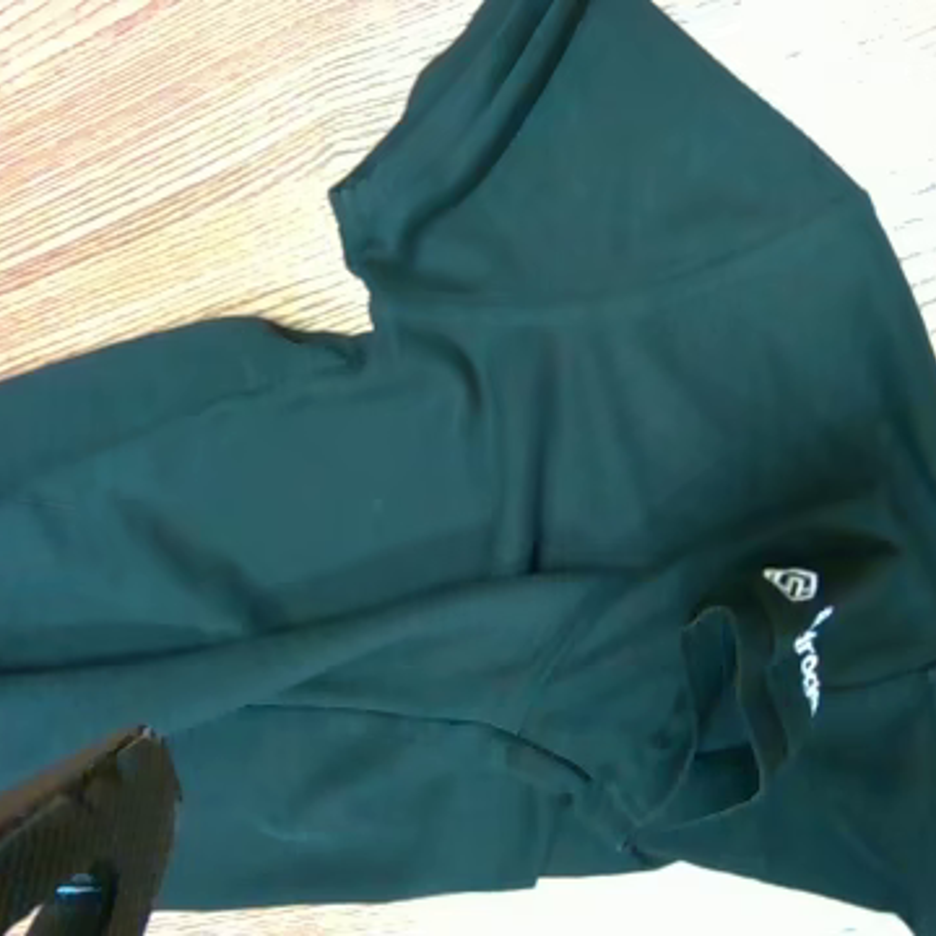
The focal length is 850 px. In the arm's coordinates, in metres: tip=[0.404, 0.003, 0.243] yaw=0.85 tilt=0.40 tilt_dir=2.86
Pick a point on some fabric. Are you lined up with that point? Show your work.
Fabric: at (555, 575)
Going straight down, the gripper lands at: (681, 510)
Error right in the picture ≈ -0.051 m
Error up in the picture ≈ -0.028 m
Picture right, in the arm's axes = (cos(yaw), sin(yaw)) = (cos(0.85), sin(0.85)) = (0.660, 0.751)
Picture up, in the arm's axes = (-sin(yaw), cos(yaw)) = (-0.751, 0.660)
Move = error right · picture right + error up · picture up = -0.051 · (0.660, 0.751) + (-0.028) · (-0.751, 0.660) = (-0.013, -0.057) m
New position = tip + move = (0.404, 0.003) + (-0.013, -0.057) = (0.391, -0.054) m
Distance to move = √((-0.013)² + (-0.057)²) = 0.058 m
Lined up (within 0.02 m)? 0.058 ≥ 0.02, so no
